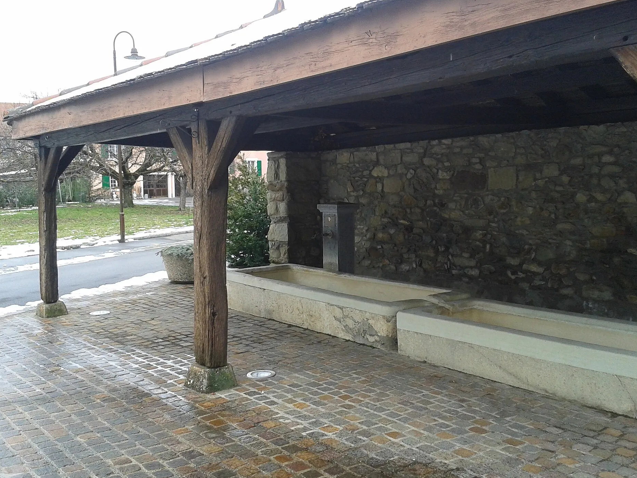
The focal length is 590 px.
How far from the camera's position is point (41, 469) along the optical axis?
10.8 feet

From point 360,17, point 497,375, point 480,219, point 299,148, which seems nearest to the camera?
point 360,17

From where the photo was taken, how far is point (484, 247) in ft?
23.4

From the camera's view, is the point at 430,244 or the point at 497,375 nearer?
the point at 497,375

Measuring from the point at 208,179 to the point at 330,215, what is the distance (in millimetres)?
3526

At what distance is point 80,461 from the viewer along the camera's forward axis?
3.39 m

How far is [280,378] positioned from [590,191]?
377 centimetres

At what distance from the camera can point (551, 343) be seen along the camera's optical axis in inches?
159

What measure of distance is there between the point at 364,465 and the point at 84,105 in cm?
427

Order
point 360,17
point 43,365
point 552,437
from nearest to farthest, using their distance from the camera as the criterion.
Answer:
point 360,17, point 552,437, point 43,365

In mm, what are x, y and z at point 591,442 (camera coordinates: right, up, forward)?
(1579, -1179, 3412)

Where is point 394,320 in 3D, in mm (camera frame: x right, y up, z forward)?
(682, -725, 5246)

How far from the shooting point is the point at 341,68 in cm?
310

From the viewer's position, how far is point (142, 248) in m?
15.0

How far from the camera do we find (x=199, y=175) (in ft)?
14.8

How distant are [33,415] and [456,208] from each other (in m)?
5.24

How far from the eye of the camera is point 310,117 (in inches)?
198

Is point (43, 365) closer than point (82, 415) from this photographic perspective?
No

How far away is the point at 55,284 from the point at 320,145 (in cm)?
417

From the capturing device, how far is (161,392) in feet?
14.8

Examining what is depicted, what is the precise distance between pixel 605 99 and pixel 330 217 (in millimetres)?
3564

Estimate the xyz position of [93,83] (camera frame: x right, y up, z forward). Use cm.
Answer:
(-282, 194, 732)

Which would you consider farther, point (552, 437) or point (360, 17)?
point (552, 437)
